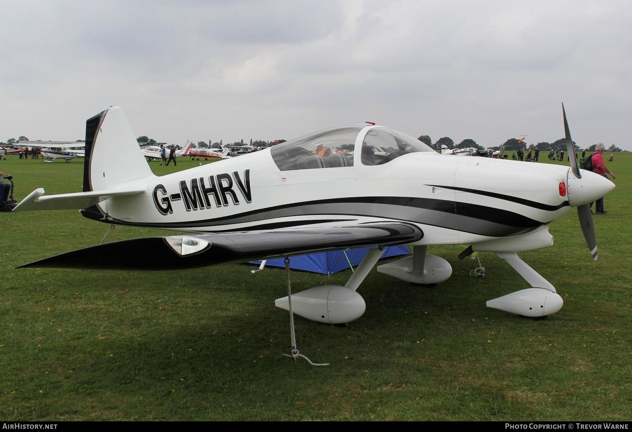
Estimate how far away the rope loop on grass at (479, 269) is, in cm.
703.1
